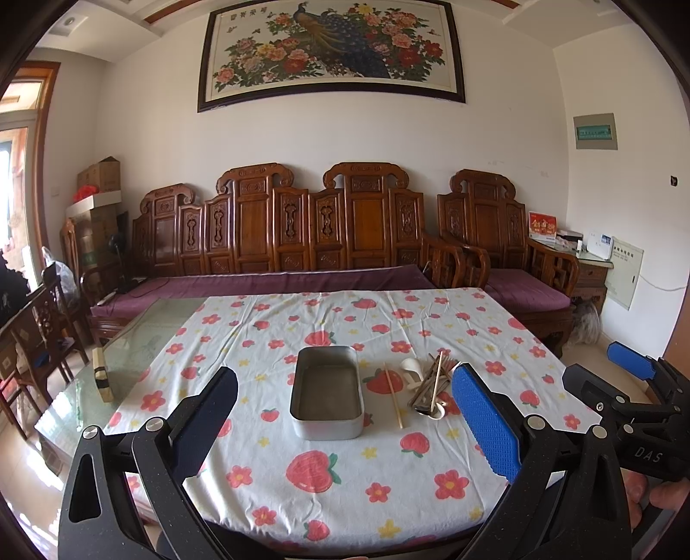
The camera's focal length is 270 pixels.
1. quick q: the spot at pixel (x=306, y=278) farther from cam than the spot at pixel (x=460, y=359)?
yes
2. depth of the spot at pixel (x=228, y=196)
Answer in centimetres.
151 cm
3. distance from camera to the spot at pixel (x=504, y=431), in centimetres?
7 cm
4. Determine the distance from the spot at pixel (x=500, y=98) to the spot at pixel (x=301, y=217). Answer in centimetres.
170 cm
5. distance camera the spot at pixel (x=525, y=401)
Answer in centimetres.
43 cm
